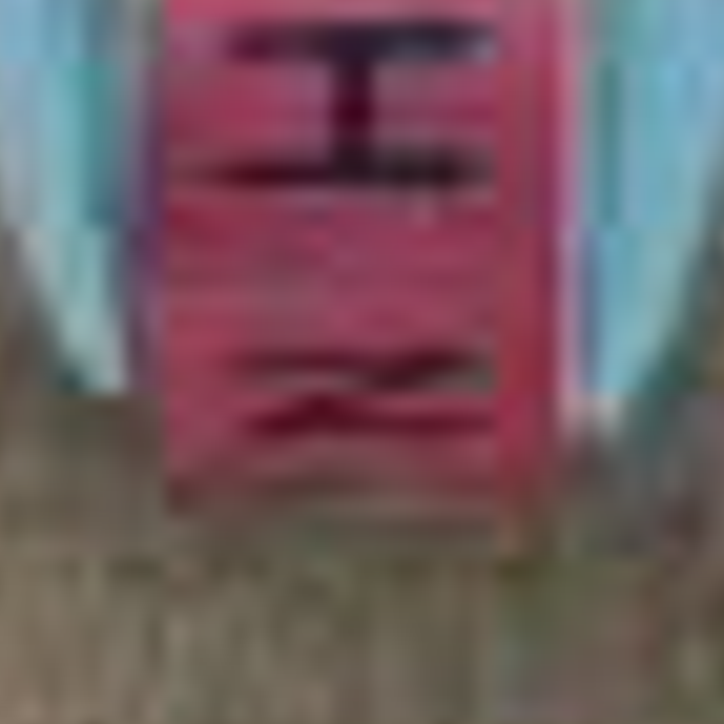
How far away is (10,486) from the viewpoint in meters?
0.207

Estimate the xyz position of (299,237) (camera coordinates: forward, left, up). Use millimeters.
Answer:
(179, 5, 10)

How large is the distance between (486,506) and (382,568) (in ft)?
0.037

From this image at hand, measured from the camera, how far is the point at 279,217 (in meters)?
0.180

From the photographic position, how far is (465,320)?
0.180 meters

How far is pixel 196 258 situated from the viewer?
179mm

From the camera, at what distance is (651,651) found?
19.5cm

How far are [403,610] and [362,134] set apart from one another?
0.045 meters

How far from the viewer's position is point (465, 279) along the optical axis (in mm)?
177

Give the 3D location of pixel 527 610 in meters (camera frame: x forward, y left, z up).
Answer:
(0.198, -0.015, -0.022)

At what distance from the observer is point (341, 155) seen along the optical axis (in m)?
0.181

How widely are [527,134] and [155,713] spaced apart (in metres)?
0.062

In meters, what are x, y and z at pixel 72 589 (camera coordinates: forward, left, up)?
(0.202, 0.027, -0.021)

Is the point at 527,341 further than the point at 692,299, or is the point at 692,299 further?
the point at 692,299

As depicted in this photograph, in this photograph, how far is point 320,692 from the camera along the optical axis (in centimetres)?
19.6

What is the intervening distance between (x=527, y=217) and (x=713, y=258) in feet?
0.131

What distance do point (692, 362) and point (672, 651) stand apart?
29mm

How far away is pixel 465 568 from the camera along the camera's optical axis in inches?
7.87

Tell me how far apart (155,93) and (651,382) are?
2.23 inches
